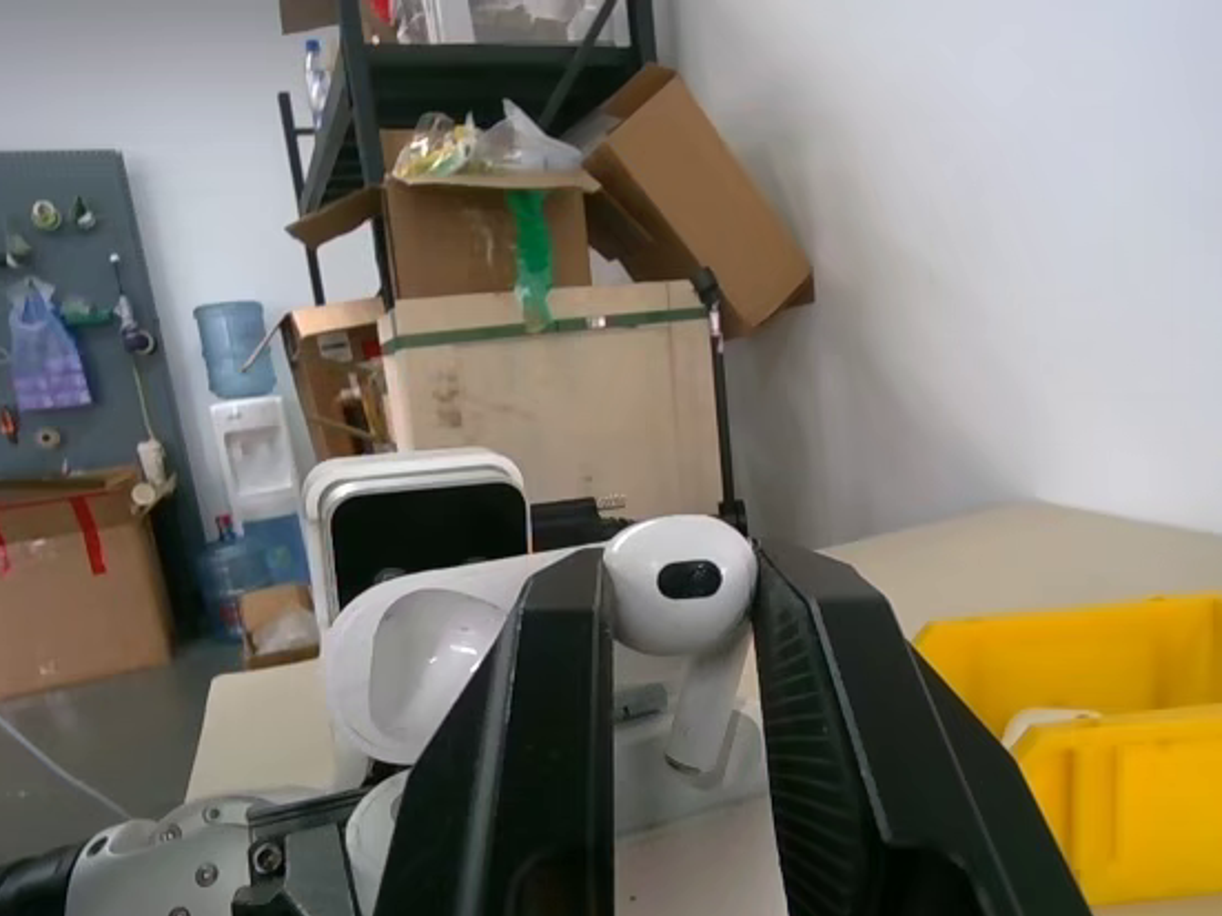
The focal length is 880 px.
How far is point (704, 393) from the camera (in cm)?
117.9
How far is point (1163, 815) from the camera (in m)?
0.32
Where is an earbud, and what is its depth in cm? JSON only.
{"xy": [681, 571], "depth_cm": 9.6}
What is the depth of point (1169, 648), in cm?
44.0
